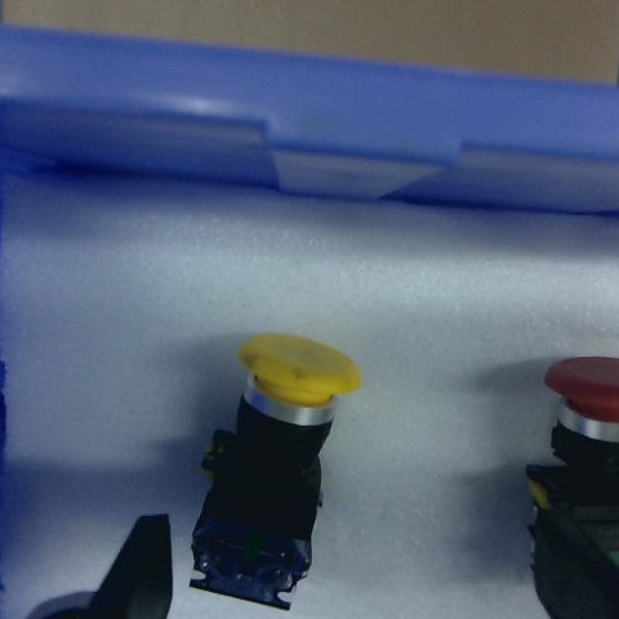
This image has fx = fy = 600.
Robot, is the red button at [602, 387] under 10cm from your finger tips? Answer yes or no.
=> Yes
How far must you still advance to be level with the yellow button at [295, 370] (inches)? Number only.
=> 0.9
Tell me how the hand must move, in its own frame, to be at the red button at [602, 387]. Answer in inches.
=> right: 3.0, up: 1.3, forward: 0.8
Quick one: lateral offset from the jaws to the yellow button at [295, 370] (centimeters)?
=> left: 1.4
